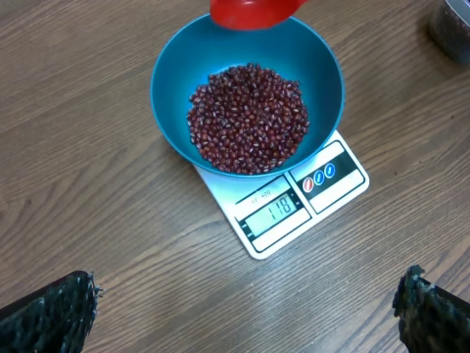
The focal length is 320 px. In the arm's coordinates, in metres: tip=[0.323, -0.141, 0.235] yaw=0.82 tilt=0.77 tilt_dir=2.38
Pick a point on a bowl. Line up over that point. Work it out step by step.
Bowl: pixel (168, 68)
Spot straight below the gripper: (243, 284)
Gap right in the picture: about -0.074 m
Gap up in the picture: about 0.189 m
Picture right, in the arm's axes = (cos(yaw), sin(yaw)) = (cos(0.82), sin(0.82)) = (0.682, 0.731)
Picture up, in the arm's axes = (-sin(yaw), cos(yaw)) = (-0.731, 0.682)
Move = gap right * picture right + gap up * picture up = -0.074 * (0.682, 0.731) + 0.189 * (-0.731, 0.682) = (-0.189, 0.075) m
Target = tip + move = (0.323, -0.141) + (-0.189, 0.075) = (0.134, -0.066) m
Length of the move = sqrt((-0.189)^2 + 0.075^2) = 0.203 m
Already lined up (within 0.02 m)? 0.203 >= 0.02, so no
